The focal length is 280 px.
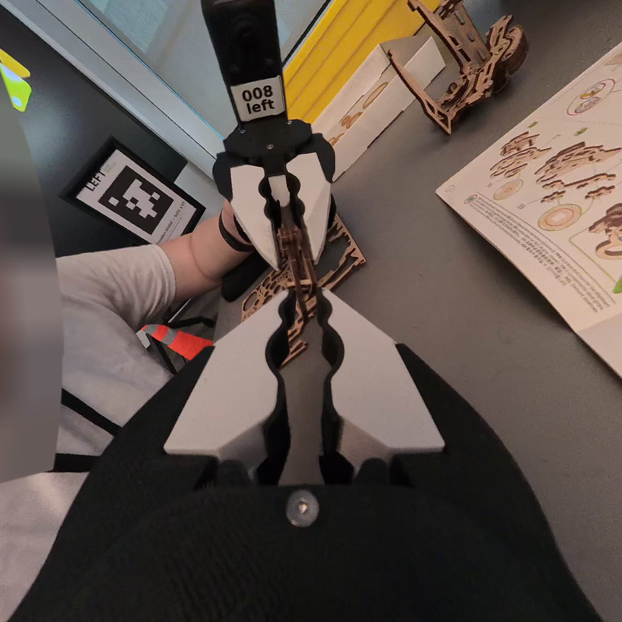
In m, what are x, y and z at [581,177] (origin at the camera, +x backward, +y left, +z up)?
(-0.134, -0.127, 0.063)

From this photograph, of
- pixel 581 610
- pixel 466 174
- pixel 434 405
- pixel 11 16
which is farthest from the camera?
pixel 11 16

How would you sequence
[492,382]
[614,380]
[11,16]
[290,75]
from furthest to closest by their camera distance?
[11,16], [290,75], [492,382], [614,380]

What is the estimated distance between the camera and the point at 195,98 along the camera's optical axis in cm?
241.1

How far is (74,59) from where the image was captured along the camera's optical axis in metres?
2.002

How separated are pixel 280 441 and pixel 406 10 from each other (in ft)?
1.940

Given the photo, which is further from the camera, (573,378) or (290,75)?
(290,75)

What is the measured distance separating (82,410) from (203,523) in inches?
11.92

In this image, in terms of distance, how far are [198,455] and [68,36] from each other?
10.755 feet

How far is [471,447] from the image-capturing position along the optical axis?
0.064m

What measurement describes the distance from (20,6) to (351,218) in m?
3.161

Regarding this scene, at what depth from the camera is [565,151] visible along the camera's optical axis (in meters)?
0.151

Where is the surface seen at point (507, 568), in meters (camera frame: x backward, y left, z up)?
(-0.043, -0.030, -0.040)

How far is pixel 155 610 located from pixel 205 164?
3.064 m

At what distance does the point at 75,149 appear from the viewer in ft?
4.005

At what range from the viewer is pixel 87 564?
0.046m

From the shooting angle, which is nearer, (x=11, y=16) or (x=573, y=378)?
(x=573, y=378)

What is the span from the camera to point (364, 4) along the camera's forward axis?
15.66 inches

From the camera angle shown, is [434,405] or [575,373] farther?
[575,373]

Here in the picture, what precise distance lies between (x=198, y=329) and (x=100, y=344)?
2.323 metres

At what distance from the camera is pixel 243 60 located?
19.7 cm

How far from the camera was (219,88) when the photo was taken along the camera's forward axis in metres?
2.374

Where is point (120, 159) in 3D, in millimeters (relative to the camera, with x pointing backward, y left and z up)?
(-825, 569, 449)
